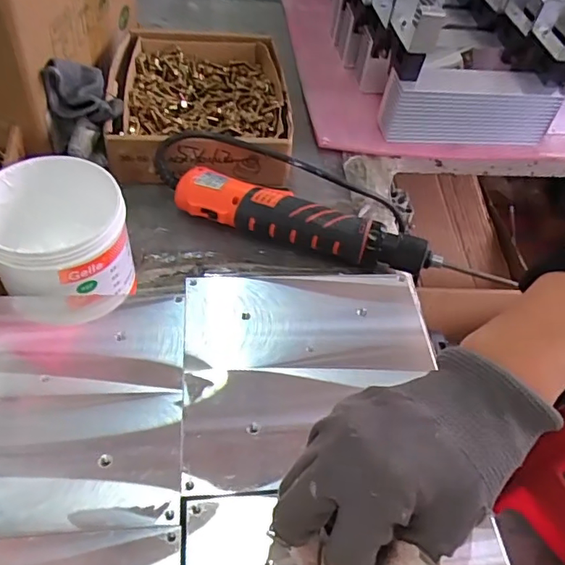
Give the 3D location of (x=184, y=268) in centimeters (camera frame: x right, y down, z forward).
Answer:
(-8.3, -1.2, 44.6)

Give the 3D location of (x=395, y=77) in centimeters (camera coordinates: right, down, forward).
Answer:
(11.9, -21.4, 55.3)

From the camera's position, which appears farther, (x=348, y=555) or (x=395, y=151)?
(x=395, y=151)

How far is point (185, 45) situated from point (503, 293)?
0.590 metres

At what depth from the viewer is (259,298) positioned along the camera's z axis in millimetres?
383

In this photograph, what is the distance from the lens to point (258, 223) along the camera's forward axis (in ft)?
1.513

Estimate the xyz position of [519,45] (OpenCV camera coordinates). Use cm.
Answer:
(28.2, -28.3, 62.8)

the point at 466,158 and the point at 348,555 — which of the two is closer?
the point at 348,555

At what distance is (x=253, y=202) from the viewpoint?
45.9 cm

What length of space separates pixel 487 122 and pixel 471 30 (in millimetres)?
172

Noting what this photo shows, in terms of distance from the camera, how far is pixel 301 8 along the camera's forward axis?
2.896 feet

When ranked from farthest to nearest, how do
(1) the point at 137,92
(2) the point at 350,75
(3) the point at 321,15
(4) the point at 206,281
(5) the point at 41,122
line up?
1. (3) the point at 321,15
2. (2) the point at 350,75
3. (1) the point at 137,92
4. (5) the point at 41,122
5. (4) the point at 206,281

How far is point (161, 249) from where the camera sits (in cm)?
46.5

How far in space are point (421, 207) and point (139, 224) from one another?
0.604 meters

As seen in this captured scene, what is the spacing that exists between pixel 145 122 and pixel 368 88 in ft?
0.972

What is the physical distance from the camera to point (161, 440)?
0.317m

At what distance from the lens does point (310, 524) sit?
0.225 metres

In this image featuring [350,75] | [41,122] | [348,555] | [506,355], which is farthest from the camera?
[350,75]

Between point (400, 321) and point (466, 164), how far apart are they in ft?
0.941

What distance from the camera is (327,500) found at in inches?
8.86

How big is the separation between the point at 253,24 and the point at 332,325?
65.7cm

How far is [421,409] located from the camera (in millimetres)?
236

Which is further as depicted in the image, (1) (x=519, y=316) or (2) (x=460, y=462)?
(1) (x=519, y=316)
